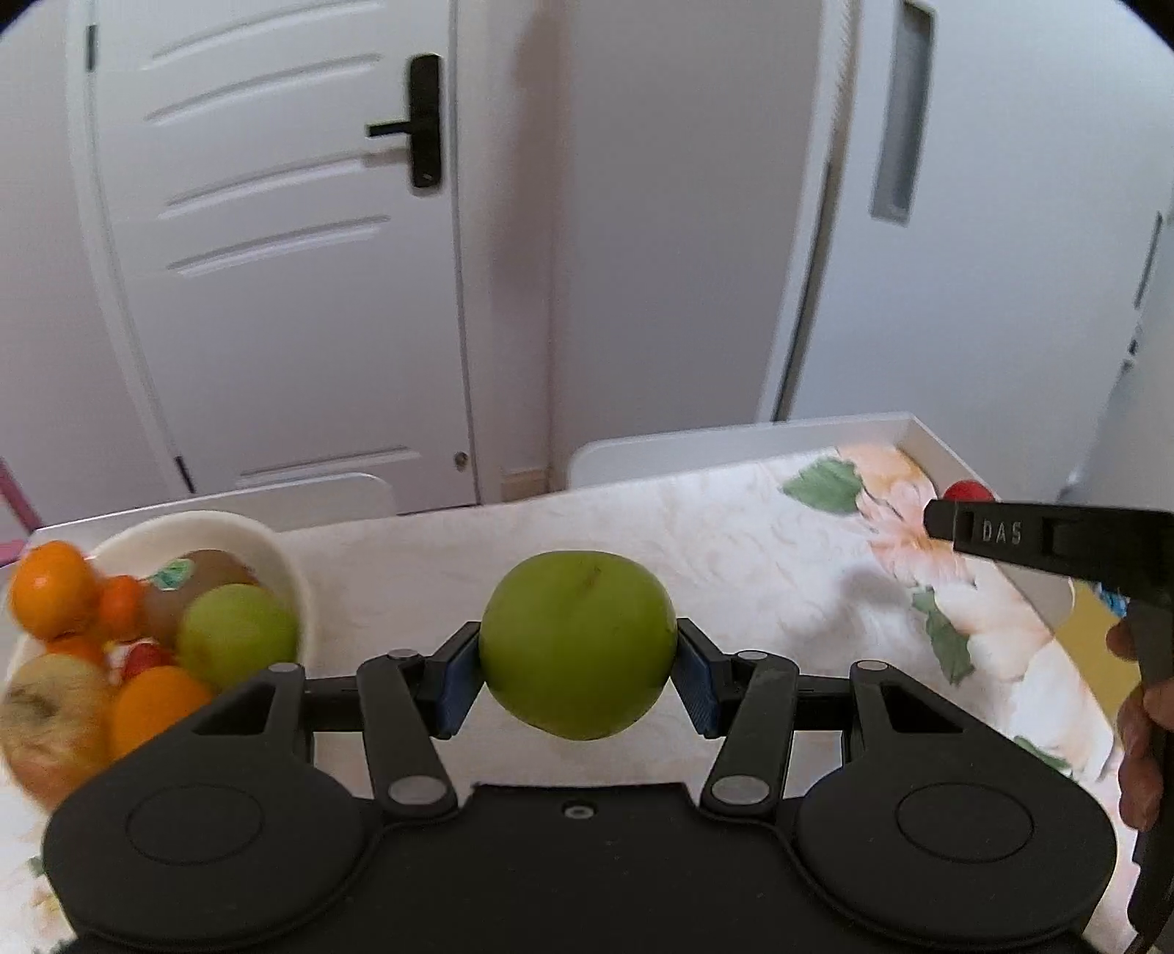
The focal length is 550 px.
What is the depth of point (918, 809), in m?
0.05
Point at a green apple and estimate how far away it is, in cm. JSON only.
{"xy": [577, 627], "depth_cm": 11.9}
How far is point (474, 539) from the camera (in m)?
0.30
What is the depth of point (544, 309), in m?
1.15
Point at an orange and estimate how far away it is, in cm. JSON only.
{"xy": [161, 697], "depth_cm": 14.6}
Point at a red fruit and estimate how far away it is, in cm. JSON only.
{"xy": [976, 488], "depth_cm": 20.1}
